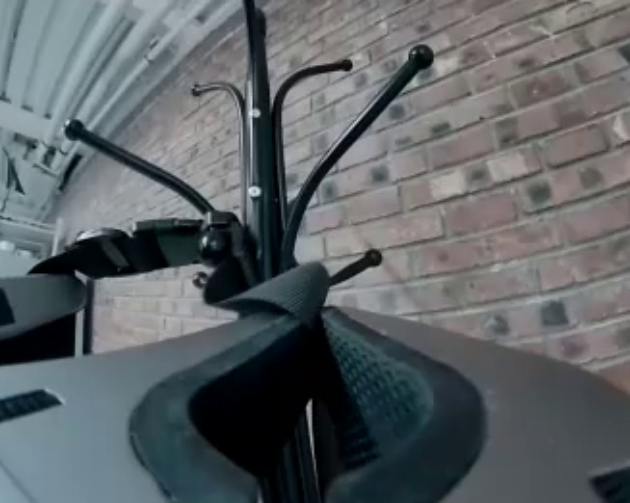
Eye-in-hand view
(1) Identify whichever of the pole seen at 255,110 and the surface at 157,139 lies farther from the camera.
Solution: the surface at 157,139
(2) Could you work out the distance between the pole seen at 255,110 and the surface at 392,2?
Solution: approximately 583 millimetres
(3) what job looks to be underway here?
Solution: Probably hanging up or removing a bag
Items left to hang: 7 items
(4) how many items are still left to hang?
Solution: There are 7 items left to hang.
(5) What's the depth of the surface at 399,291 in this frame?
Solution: approximately 512 millimetres
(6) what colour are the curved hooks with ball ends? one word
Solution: Black
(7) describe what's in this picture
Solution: A coat stand with curved, ball-tipped hooks stands by a brick wall, with a strap looped at its post and a large bag-like item close to the camera.
